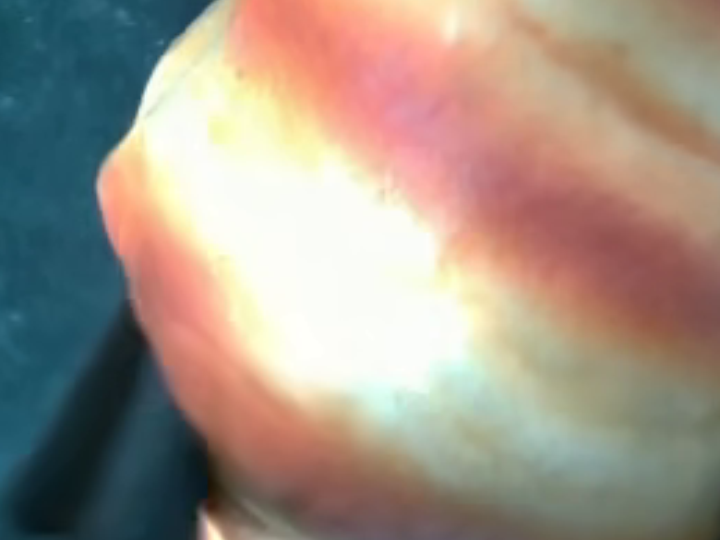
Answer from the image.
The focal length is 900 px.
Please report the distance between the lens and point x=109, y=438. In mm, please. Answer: 96 millimeters
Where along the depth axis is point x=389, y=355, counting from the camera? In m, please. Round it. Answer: 0.08 meters
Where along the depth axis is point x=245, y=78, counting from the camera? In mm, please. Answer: 86 millimeters
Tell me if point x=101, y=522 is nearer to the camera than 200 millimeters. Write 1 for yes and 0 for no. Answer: 1
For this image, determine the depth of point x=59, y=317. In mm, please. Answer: 131 millimeters
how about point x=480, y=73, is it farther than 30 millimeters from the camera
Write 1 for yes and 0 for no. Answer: 1
